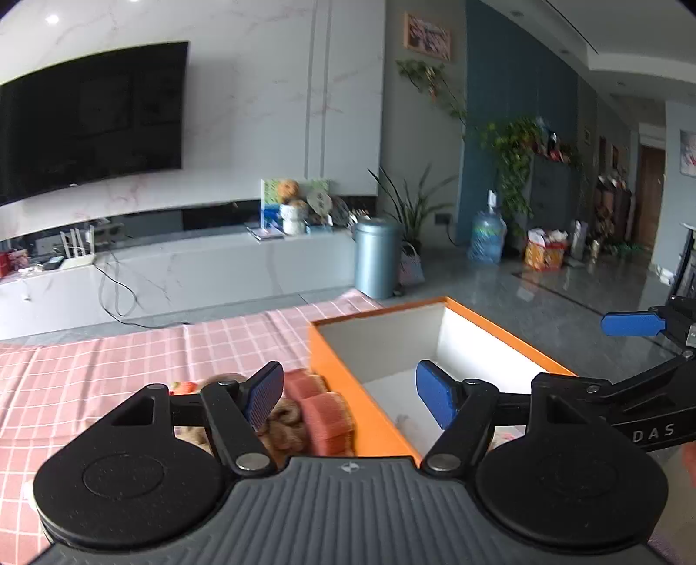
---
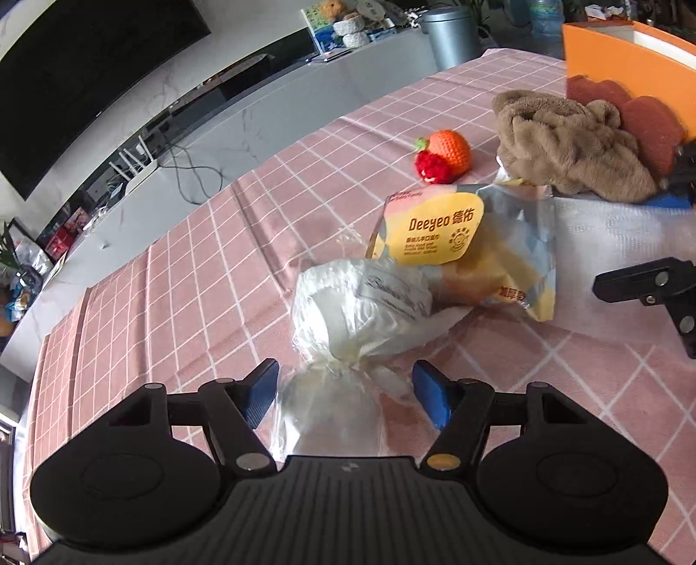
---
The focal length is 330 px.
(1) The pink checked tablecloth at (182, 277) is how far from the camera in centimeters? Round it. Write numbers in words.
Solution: Thirty-two centimetres
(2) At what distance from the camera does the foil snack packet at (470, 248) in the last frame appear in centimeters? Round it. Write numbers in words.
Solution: Sixteen centimetres
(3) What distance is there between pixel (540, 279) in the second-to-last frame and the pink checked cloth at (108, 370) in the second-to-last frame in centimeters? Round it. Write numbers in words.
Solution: Two hundred fifty-five centimetres
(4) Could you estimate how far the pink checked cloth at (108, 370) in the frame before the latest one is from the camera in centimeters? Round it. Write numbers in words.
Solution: Forty-one centimetres
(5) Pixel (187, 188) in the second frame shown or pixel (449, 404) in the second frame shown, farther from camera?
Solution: Pixel (187, 188) in the second frame shown
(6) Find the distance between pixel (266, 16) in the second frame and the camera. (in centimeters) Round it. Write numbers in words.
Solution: One hundred seven centimetres
